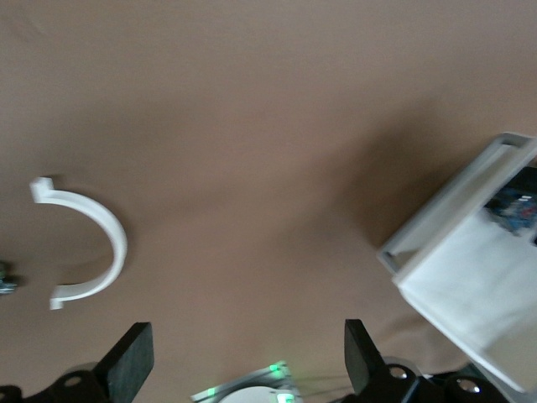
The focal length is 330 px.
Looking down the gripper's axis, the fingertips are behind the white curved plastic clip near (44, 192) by 23.5 centimeters.
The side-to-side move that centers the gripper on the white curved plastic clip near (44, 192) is 26.7 centimeters left.
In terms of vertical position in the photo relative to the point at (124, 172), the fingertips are further down.
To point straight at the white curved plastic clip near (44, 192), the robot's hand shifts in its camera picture up.
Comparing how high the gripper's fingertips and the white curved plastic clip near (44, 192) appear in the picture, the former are lower.
